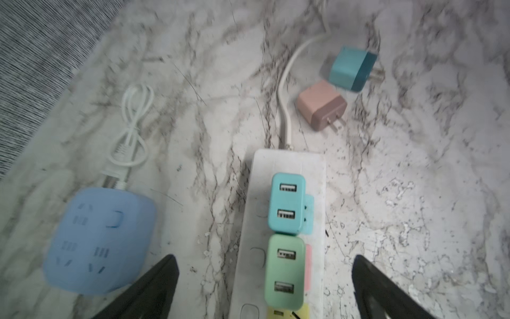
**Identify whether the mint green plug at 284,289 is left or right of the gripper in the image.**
right

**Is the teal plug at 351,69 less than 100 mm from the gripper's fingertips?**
no

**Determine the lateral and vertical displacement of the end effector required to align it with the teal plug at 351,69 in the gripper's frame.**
right 109 mm / up 85 mm

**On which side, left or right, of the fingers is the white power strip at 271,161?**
right

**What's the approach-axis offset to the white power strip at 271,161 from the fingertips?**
100 mm

